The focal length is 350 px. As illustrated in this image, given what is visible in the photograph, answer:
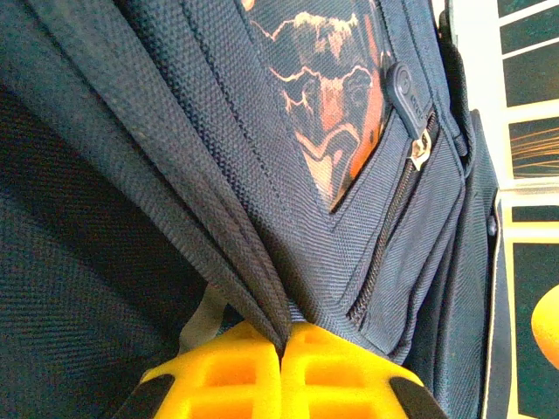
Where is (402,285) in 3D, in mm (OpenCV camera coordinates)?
(65, 39, 180)

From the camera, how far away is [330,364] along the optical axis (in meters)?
0.072

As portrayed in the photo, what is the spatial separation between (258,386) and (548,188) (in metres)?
0.815

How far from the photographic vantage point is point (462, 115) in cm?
26.4

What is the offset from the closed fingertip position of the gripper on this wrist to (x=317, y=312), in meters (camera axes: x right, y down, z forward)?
(0.010, -0.004, 0.009)

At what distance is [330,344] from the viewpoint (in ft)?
0.251

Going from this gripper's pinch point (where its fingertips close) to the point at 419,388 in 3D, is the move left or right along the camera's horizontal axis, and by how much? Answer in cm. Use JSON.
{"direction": "right", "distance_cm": 2.4}

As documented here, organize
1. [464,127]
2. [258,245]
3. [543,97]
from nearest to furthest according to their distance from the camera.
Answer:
[258,245]
[464,127]
[543,97]

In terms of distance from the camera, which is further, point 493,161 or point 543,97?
point 493,161

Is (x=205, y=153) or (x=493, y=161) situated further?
(x=493, y=161)

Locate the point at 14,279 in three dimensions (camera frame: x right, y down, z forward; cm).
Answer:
(-5.1, 1.3, 6.6)

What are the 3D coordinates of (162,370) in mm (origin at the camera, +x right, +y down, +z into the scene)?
(-22, 31, 66)

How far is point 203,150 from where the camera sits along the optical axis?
0.239 feet

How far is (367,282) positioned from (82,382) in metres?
0.109

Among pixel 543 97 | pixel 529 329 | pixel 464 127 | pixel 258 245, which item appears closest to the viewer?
pixel 258 245

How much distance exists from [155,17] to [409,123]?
0.535ft

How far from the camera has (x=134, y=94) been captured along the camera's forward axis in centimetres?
6.1

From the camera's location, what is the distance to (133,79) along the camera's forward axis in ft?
0.200

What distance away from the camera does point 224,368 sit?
0.235 ft

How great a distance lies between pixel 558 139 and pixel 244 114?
0.655 m

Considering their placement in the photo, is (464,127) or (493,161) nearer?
(464,127)

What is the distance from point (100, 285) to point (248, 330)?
0.118 ft

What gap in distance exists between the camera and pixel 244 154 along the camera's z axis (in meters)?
0.083

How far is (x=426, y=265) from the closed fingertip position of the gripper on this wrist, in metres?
0.138

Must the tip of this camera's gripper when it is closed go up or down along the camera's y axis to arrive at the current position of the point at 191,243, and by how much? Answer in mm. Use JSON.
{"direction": "up", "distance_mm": 27}

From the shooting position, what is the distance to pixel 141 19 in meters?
0.063
